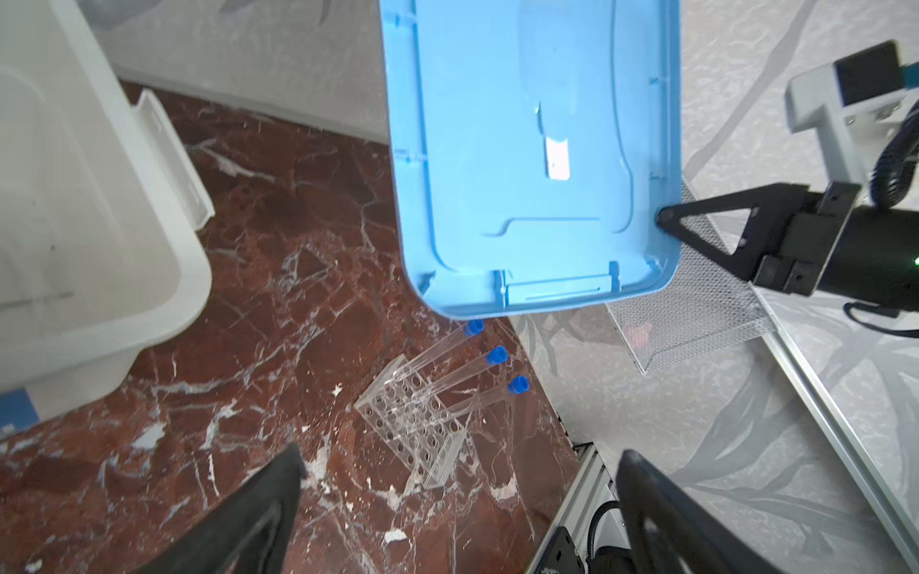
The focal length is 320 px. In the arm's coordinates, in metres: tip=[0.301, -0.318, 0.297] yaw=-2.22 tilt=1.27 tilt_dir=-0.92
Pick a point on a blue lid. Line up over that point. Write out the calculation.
Blue lid: pixel (534, 92)
Where the gripper would land: (217, 540)
Error right in the picture: about 0.032 m
Error up in the picture: about 0.220 m
Picture right, in the arm's axes = (cos(yaw), sin(yaw)) = (cos(-2.22), sin(-2.22)) = (-0.605, -0.797)
Picture up, in the arm's axes = (-sin(yaw), cos(yaw)) = (0.797, -0.605)
Move = error right * picture right + error up * picture up = 0.032 * (-0.605, -0.797) + 0.220 * (0.797, -0.605) = (0.156, -0.159) m
New position = tip + move = (0.301, -0.318) + (0.156, -0.159) = (0.457, -0.477) m
Distance to move = sqrt(0.156^2 + (-0.159)^2) = 0.223 m
Lined up already (within 0.02 m)? 0.223 >= 0.02, so no
